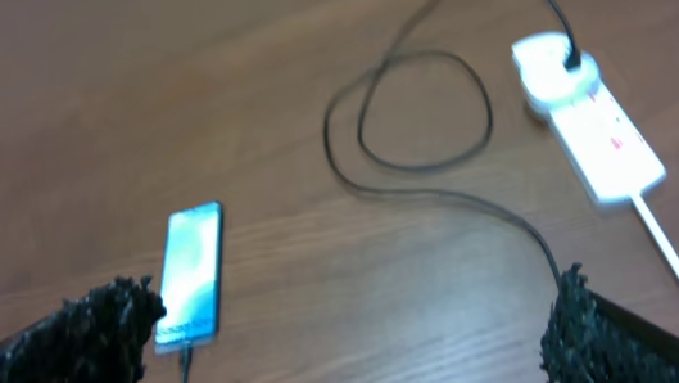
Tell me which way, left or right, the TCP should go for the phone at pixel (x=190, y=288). Left.
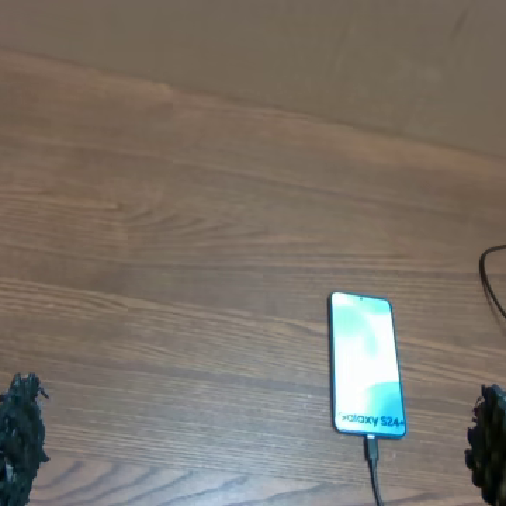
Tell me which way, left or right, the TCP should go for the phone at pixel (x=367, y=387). Right.
